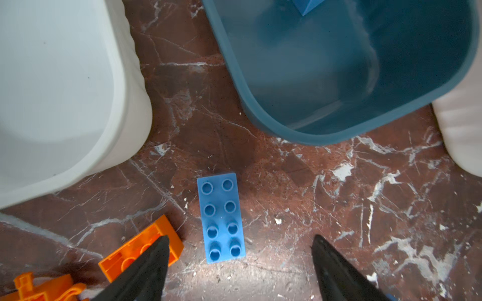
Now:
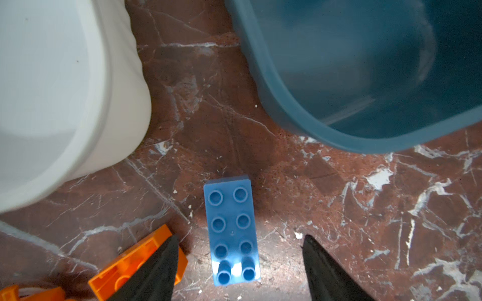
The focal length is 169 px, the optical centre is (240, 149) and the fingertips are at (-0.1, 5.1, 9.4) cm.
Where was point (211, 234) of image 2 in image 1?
[204, 218]
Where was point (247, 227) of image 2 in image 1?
[233, 212]
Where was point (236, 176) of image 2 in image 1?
[224, 172]
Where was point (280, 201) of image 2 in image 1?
[262, 192]
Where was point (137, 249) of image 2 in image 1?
[140, 234]
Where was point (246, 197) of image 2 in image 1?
[232, 186]
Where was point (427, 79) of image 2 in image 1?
[374, 90]
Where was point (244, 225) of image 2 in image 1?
[231, 210]
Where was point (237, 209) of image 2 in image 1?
[224, 197]
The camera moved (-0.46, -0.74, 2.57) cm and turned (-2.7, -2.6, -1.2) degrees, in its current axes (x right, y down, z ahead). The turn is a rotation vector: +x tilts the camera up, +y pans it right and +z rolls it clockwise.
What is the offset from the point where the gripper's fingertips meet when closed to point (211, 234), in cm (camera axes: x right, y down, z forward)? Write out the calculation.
In image 1: (204, 218)
Lens distortion: small
Corrected for the turn = (204, 218) rotated by (2.7, 2.6, 1.2) degrees = (211, 208)
Parallax in y = 208 − 234 = -26 px
Pixels from centre = 208 − 149 = 59 px
Depth = (focal length × move down − pixels from centre × move ahead) ÷ parallax = (169 × (-0.74) − 59 × 2.57) ÷ (-26) = (-125.06 − 151.63) ÷ (-26) = -276.69 ÷ (-26) = 10.6 cm
Right of the camera ≈ -1.8 cm
Down from the camera ≈ 5.0 cm
From the fingertips = (right, down, depth) − fingertips = (-1.8, 5.0, 10.6) − (-0.1, 5.1, 9.4) = (-1.7, -0.1, 1.2) cm
If I closed now, would that point be between the fingertips? maybe
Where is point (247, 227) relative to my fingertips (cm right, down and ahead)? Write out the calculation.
In image 1: (233, 212)
Lens distortion: small
Corrected for the turn = (233, 212) rotated by (2.7, 2.6, 1.2) degrees = (240, 203)
Parallax in y = 203 − 227 = -24 px
Pixels from centre = 203 − 149 = 54 px
Depth = (focal length × move down − pixels from centre × move ahead) ÷ parallax = (169 × (-0.74) − 54 × 2.57) ÷ (-24) = (-125.06 − 138.78) ÷ (-24) = -263.84 ÷ (-24) = 11.0 cm
Right of the camera ≈ 0.5 cm
Down from the camera ≈ 4.8 cm
From the fingertips = (right, down, depth) − fingertips = (0.5, 4.8, 11.0) − (-0.1, 5.1, 9.4) = (0.6, -0.3, 1.6) cm
If I closed now, would that point be between the fingertips? no
